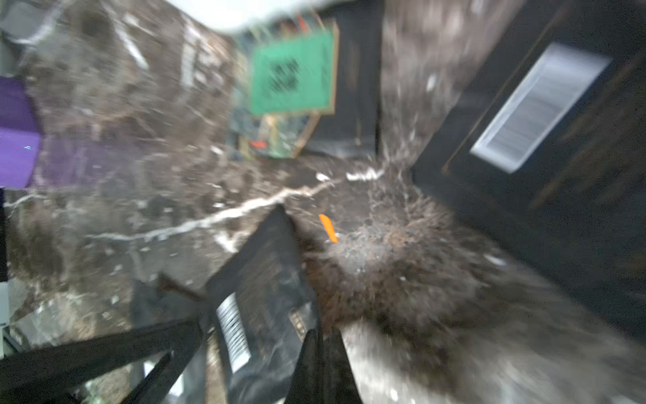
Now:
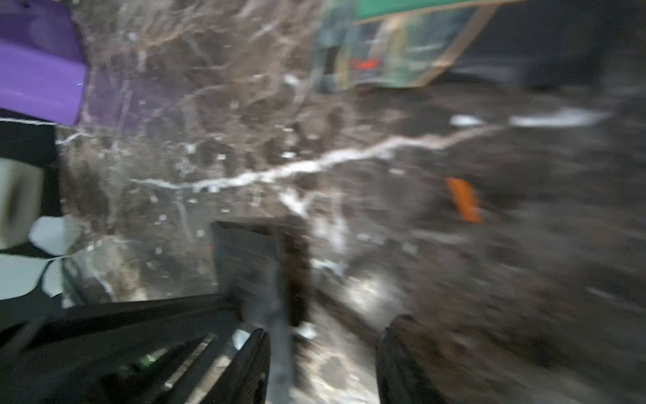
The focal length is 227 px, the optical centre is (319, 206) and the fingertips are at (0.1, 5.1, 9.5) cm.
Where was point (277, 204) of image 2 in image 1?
[213, 244]
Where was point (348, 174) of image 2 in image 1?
[260, 216]
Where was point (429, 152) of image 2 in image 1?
[307, 198]
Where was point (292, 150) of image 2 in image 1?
[221, 202]
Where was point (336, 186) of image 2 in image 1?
[253, 226]
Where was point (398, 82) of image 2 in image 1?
[280, 155]
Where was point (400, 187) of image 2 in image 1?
[293, 223]
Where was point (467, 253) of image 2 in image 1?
[335, 264]
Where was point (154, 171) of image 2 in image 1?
[109, 225]
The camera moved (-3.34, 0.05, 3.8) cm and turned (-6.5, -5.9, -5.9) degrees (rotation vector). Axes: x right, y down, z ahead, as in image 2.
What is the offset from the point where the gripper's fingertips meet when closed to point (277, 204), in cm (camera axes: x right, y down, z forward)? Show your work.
Same point in image 1: (213, 244)
Lens distortion: small
Without the rotation = (213, 244) rotated by (6.5, 5.9, 5.9) degrees = (239, 208)
Parallax in x = 239 - 277 = -38 px
Pixels from centre = 239 - 319 = -80 px
Depth = (focal length × move right - pixels from centre × move ahead) / parallax = (227 × (-3.34) - (-80) × 3.8) / (-38) = (-758.18 - (-304)) / (-38) = -454.18 / (-38) = 12.0 cm
Right of the camera = (x - centre x) × depth / focal length = (277 - 319) × 12.0 / 227 = -2.2 cm
Down from the camera = (y - centre y) × depth / focal length = (204 - 206) × 12.0 / 227 = -0.1 cm
Offset = (right, down, depth) - fingertips = (-2.2, -0.1, 12.0) - (0.1, 5.1, 9.5) = (-2.3, -5.2, 2.5) cm
Between the fingers? no
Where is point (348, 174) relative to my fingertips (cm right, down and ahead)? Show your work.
Same point in image 1: (260, 216)
Lens distortion: small
Without the rotation = (260, 216) rotated by (6.5, 5.9, 5.9) degrees = (285, 185)
Parallax in x = 285 - 348 = -63 px
Pixels from centre = 285 - 319 = -34 px
Depth = (focal length × move right - pixels from centre × move ahead) / parallax = (227 × (-3.34) - (-34) × 3.8) / (-63) = (-758.18 - (-129.2)) / (-63) = -628.98 / (-63) = 10.0 cm
Right of the camera = (x - centre x) × depth / focal length = (348 - 319) × 10.0 / 227 = 1.3 cm
Down from the camera = (y - centre y) × depth / focal length = (174 - 206) × 10.0 / 227 = -1.4 cm
Offset = (right, down, depth) - fingertips = (1.3, -1.4, 10.0) - (0.1, 5.1, 9.5) = (1.2, -6.5, 0.5) cm
Between the fingers? no
